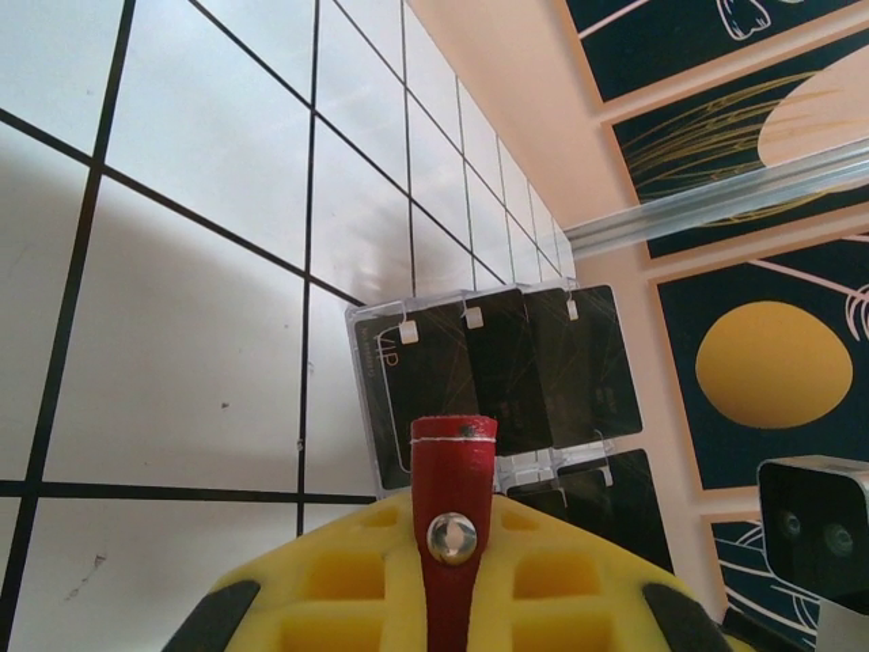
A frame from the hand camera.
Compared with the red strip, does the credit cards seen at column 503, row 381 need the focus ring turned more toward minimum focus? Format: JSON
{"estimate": "no"}
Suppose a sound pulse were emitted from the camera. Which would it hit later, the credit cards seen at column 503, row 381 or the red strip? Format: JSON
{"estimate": "the credit cards"}
